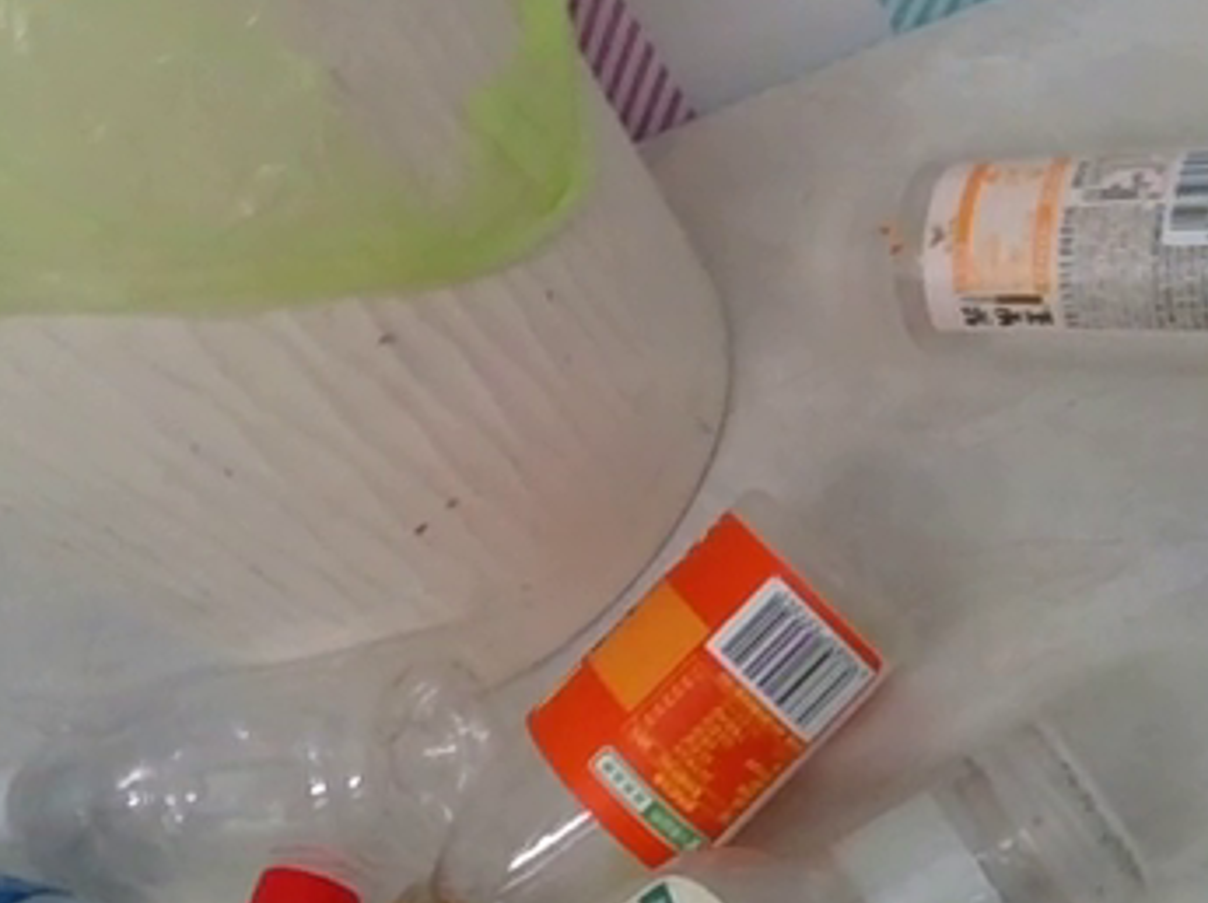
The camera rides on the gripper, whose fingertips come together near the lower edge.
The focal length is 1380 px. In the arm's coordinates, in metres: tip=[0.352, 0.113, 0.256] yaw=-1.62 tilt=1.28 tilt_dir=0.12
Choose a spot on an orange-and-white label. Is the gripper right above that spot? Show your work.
Orange-and-white label: pixel (726, 673)
Spot straight below the gripper: below the image
Gap right in the image ≈ -0.064 m
Gap up in the image ≈ 0.138 m
Image right, in the arm's axes = (cos(yaw), sin(yaw)) = (cos(-1.62), sin(-1.62)) = (-0.049, -0.999)
Image up, in the arm's axes = (-sin(yaw), cos(yaw)) = (0.999, -0.049)
Move = gap right × image right + gap up × image up = -0.064 × (-0.049, -0.999) + 0.138 × (0.999, -0.049) = (0.141, 0.057) m
Target = tip + move = (0.352, 0.113) + (0.141, 0.057) = (0.493, 0.170) m
Distance to move = √(0.141² + 0.057²) = 0.152 m
Lined up (within 0.02 m)? 0.152 ≥ 0.02, so no
